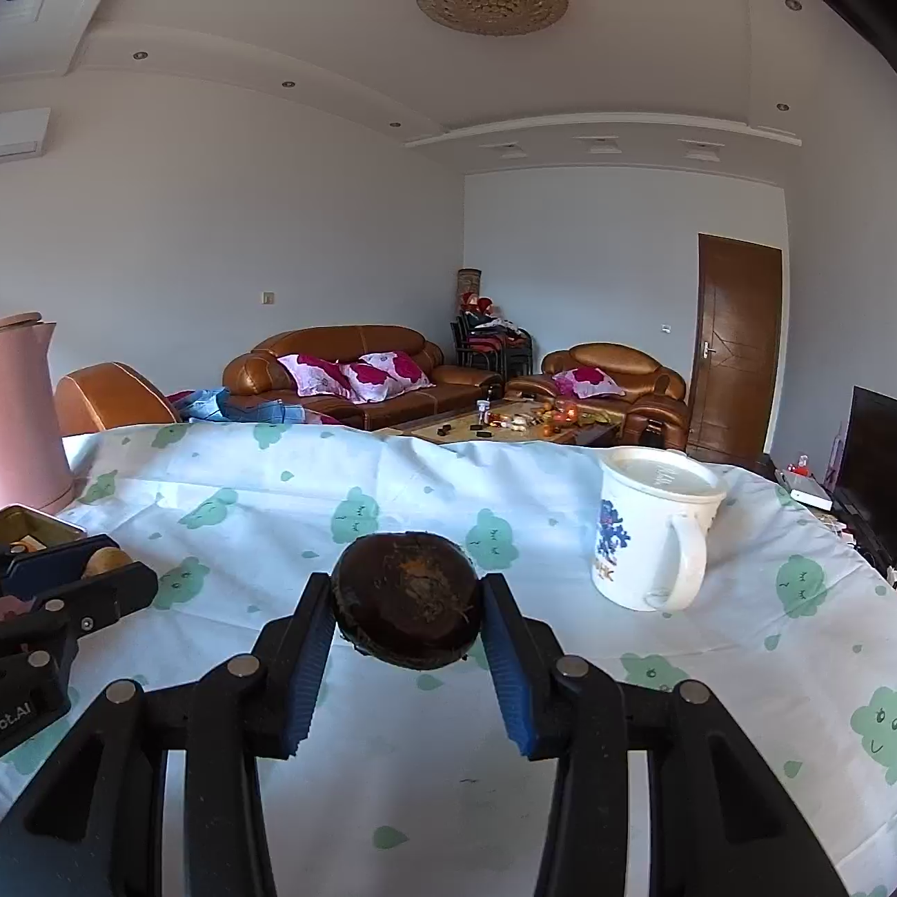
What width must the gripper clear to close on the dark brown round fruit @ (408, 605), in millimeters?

37 millimeters.

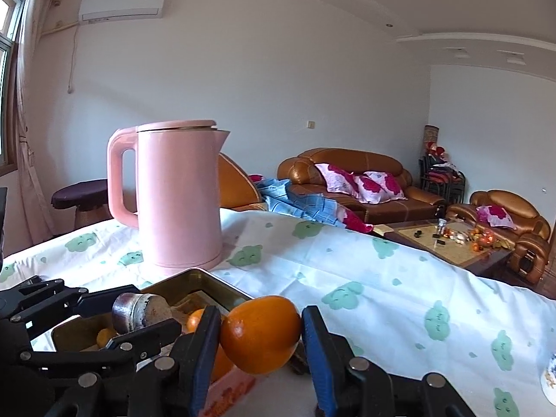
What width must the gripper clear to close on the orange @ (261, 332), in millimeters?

37 millimeters.

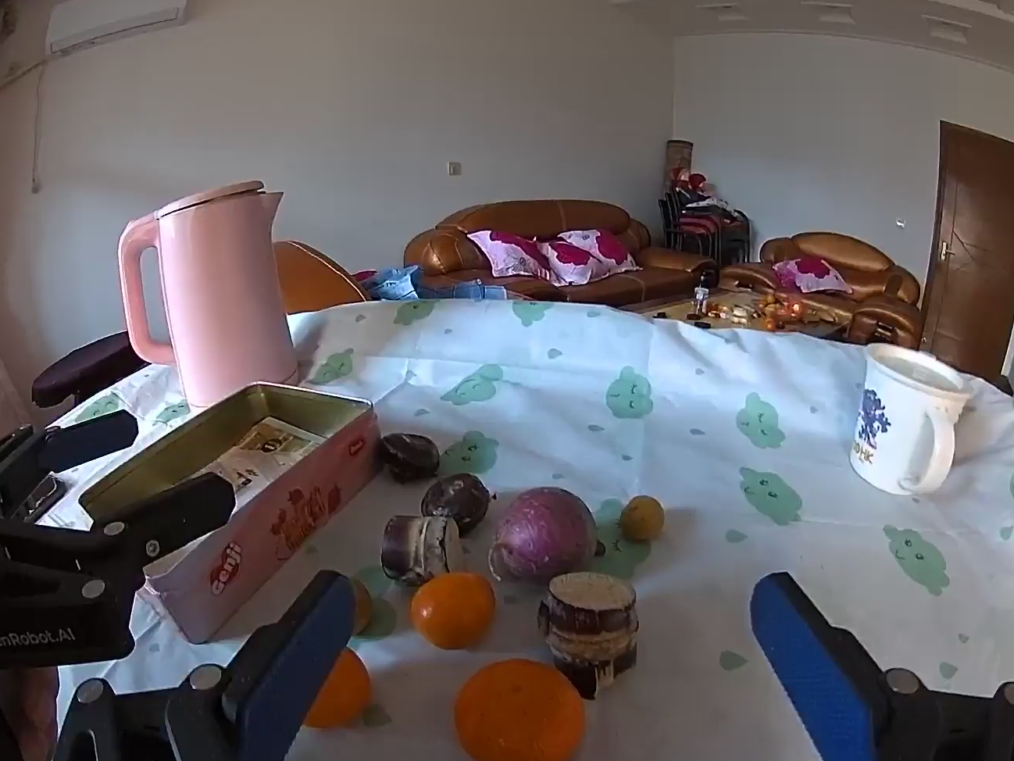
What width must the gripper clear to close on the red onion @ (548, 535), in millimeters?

48 millimeters.

